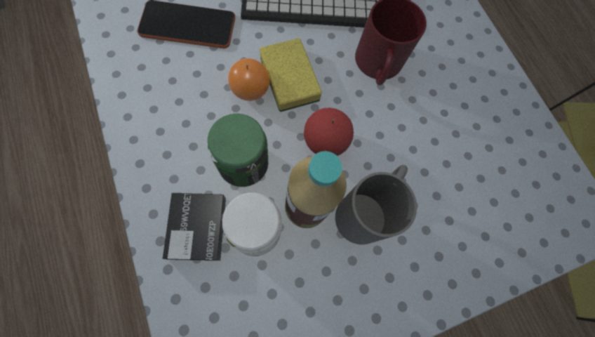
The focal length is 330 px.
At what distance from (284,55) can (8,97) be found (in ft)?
5.319

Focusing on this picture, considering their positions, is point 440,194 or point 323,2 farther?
point 323,2

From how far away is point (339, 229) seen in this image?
18.08 inches

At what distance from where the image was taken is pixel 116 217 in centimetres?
136.0

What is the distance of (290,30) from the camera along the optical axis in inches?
22.43

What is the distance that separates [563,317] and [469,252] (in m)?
1.326

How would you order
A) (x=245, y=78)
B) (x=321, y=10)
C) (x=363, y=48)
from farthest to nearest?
(x=321, y=10) → (x=363, y=48) → (x=245, y=78)

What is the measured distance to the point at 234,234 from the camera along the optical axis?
0.360m

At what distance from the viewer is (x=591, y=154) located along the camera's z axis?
1.373 meters

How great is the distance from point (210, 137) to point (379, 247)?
0.916 ft

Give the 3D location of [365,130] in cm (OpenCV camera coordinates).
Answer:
(10.9, -6.1, 52.2)

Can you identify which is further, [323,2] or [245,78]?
[323,2]

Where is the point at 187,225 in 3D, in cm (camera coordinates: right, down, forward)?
(-14.6, 7.6, 43.3)

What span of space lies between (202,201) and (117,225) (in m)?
1.113

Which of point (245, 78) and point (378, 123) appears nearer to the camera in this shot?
point (245, 78)

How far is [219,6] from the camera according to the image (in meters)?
0.575

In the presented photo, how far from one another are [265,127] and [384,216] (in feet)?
0.737

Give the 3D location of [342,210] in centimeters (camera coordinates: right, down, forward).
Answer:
(5.8, 5.5, 42.6)

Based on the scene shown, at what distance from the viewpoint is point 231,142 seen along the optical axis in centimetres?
39.6

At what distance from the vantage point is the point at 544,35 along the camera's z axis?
1.800 m

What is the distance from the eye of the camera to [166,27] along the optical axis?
0.545m

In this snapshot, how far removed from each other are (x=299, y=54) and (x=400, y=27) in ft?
0.568

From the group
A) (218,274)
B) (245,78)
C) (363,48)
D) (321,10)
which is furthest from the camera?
(321,10)
